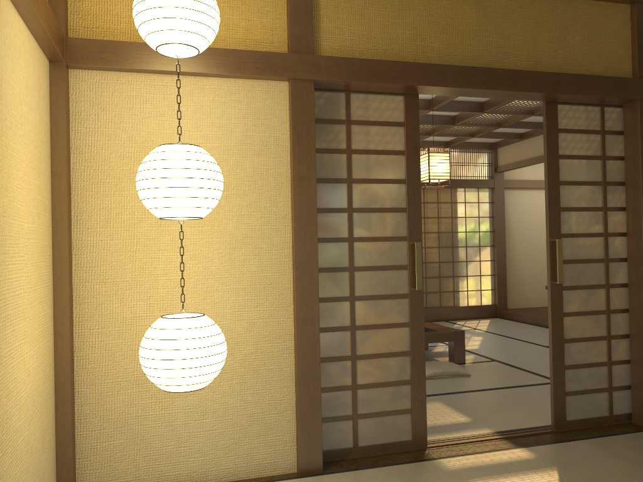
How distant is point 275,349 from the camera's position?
10.3 feet

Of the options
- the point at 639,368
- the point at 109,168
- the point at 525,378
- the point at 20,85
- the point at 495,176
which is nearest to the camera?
the point at 20,85

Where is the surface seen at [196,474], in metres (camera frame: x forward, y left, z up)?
(3.02, 0.68, -1.27)

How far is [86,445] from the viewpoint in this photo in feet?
9.43

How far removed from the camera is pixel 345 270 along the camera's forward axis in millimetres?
3392

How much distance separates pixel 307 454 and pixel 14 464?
1565 millimetres

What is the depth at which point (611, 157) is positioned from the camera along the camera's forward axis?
393 cm

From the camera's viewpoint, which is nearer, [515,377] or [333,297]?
[333,297]

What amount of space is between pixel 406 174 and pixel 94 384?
7.09 ft

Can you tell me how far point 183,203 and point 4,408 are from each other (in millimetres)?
957

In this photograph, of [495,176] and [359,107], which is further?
[495,176]

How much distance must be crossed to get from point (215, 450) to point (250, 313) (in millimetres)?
768

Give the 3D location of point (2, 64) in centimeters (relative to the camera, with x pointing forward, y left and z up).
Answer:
(198, 113, 63)

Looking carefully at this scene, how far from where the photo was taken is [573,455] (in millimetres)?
3298

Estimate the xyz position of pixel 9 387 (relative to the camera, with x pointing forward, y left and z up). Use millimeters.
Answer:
(1983, 1110, -522)

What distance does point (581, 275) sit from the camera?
12.6 ft

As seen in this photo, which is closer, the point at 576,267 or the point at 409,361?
the point at 409,361

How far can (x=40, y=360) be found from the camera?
2.46 metres

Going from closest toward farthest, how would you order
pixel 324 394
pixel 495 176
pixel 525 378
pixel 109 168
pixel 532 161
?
pixel 109 168, pixel 324 394, pixel 525 378, pixel 532 161, pixel 495 176

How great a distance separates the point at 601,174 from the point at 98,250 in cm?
333

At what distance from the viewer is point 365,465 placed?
3235 mm

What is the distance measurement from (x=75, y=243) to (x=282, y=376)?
1.32m

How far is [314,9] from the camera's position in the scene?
324cm
